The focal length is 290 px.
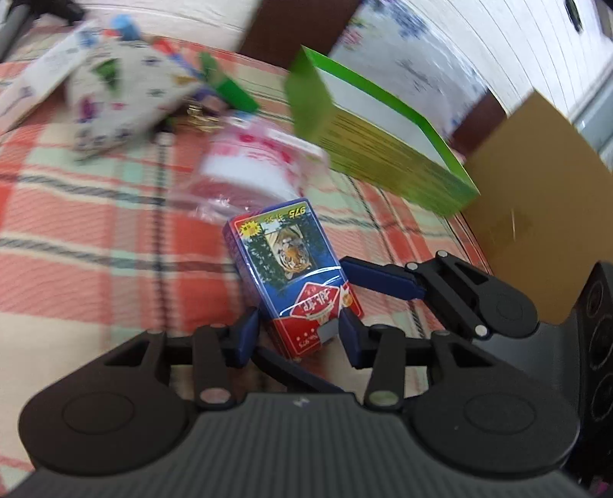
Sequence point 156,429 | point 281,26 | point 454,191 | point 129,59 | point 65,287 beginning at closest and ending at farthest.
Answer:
point 156,429
point 65,287
point 129,59
point 454,191
point 281,26

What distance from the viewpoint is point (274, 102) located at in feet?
1.100

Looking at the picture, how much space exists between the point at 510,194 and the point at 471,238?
0.103 meters

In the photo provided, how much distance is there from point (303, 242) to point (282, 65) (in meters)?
0.467

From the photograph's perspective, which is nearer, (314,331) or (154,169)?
(314,331)

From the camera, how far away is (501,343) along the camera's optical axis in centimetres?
10.0

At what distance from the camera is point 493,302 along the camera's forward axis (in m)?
0.118

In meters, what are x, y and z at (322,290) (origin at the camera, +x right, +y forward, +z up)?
(0.012, 0.142, -0.022)

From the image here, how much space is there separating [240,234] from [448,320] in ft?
0.365

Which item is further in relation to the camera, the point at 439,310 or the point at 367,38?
the point at 367,38

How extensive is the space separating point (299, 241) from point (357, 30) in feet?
1.662

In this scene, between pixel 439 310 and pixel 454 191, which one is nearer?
pixel 439 310

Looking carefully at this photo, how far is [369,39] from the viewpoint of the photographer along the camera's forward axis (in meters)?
0.443

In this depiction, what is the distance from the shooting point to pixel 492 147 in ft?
1.287

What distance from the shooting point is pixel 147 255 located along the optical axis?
5.77 inches

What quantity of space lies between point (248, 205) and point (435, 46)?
615 mm

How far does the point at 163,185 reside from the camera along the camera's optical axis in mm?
180

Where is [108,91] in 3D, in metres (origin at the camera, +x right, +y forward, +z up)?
(-0.134, 0.146, 0.109)

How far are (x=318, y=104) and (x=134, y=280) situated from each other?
0.235 metres

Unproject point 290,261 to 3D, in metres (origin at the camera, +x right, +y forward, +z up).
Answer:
(-0.004, 0.141, -0.007)

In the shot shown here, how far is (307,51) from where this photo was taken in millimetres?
334

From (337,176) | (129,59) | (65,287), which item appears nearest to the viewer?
(65,287)

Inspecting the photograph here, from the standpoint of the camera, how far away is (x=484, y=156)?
40.8 centimetres
